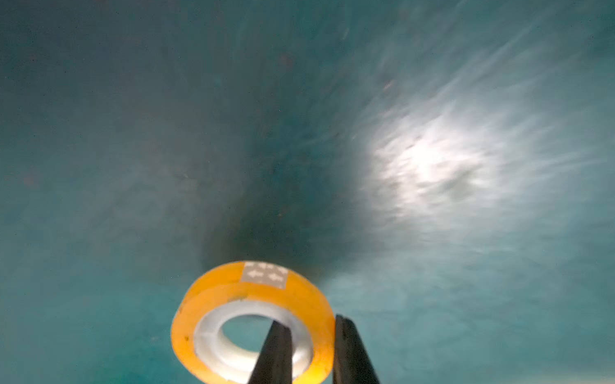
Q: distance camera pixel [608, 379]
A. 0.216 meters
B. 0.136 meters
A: B.
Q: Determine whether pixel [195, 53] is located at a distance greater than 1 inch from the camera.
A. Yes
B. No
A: A.
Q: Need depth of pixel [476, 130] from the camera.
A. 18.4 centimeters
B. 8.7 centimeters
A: B.
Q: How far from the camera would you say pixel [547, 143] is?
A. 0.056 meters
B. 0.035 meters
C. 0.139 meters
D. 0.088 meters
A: D.
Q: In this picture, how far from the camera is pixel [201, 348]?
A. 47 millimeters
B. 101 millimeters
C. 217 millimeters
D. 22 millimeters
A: B.
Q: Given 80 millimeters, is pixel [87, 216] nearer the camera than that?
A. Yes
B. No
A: B.
